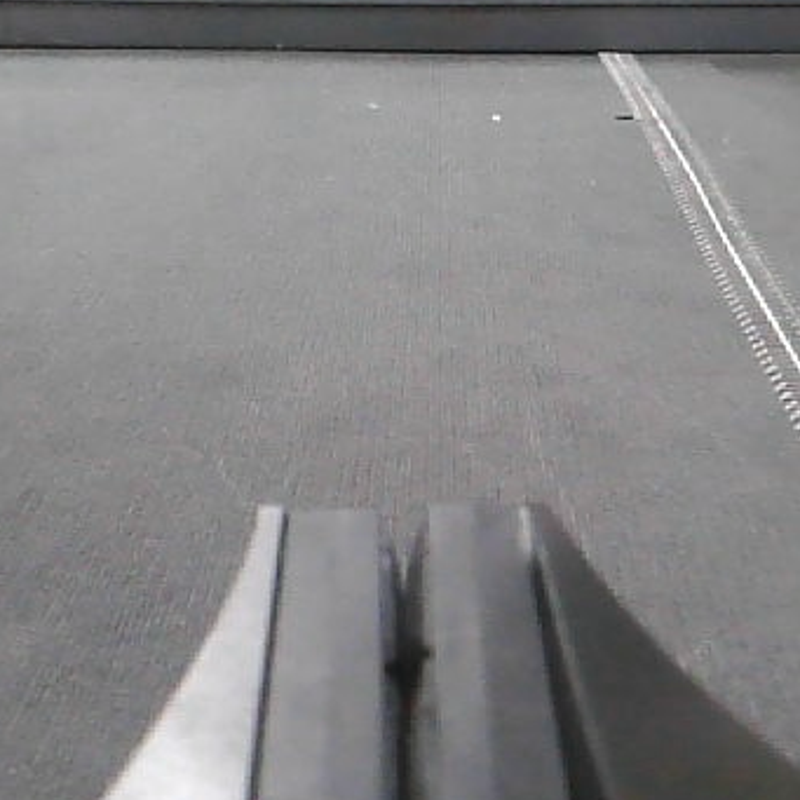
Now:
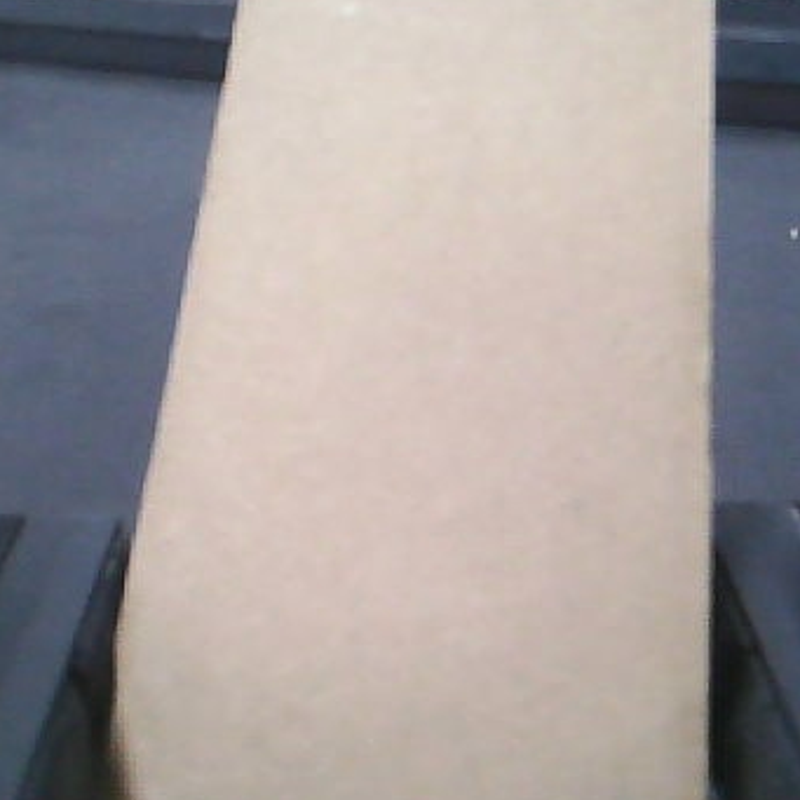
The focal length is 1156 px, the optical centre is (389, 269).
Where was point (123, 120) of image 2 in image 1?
out of view
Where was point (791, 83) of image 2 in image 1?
[478, 4]
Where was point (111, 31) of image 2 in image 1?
out of view
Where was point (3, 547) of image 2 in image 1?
on the gripper
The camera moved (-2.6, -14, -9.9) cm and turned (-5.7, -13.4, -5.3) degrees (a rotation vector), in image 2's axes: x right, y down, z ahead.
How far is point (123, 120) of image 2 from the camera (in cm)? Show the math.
In image 1: out of view, so can't triangulate
Estimated depth ≈ 108.8 cm
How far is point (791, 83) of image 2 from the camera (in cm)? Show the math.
In image 1: (478, 4)
Lens distortion: small
Corrected for the turn = (478, 4) rotated by (5.7, 13.4, 5.3) degrees = (799, -114)
Shift in y = -114 − 83 = -197 px
Pixels from centre = -114 − 269 = -383 px
Depth = (focal length × move down − pixels from centre × move ahead) / shift = (1156 × (-14) − (-383) × (-9.9)) / (-197) = (-16184 − 3791.7) / (-197) = -19975.7 / (-197) = 101.4 cm
